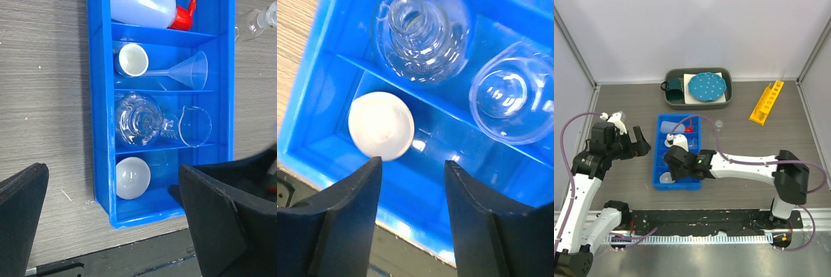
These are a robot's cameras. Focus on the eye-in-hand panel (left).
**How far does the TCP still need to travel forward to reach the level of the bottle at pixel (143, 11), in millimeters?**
250 mm

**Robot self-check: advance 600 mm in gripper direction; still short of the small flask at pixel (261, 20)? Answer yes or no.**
no

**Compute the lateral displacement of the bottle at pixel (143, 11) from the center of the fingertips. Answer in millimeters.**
41 mm right

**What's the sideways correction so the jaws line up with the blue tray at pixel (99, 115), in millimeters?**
19 mm left

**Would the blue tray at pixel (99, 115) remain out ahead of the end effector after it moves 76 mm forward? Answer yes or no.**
yes

